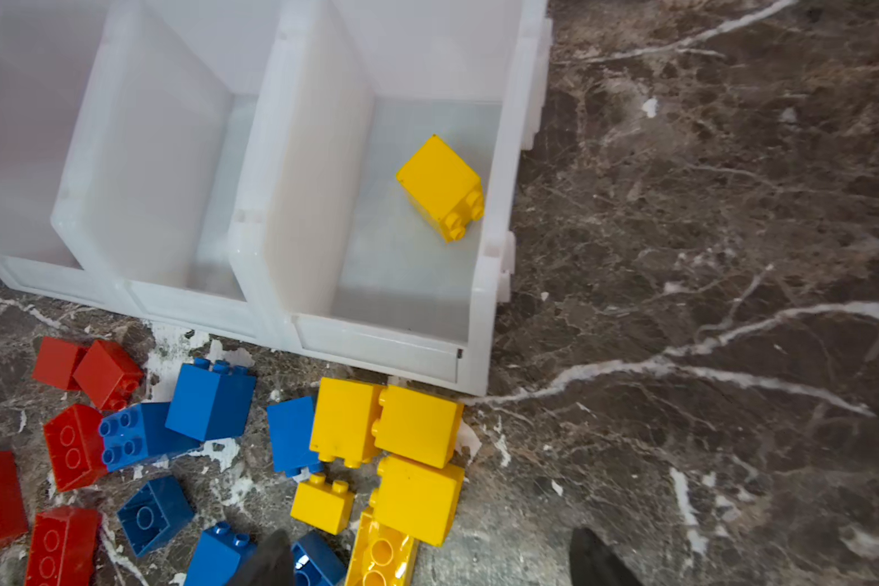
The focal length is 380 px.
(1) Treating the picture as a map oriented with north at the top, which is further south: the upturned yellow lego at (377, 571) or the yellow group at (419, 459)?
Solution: the upturned yellow lego
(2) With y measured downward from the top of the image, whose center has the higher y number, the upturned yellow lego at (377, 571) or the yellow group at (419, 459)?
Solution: the upturned yellow lego
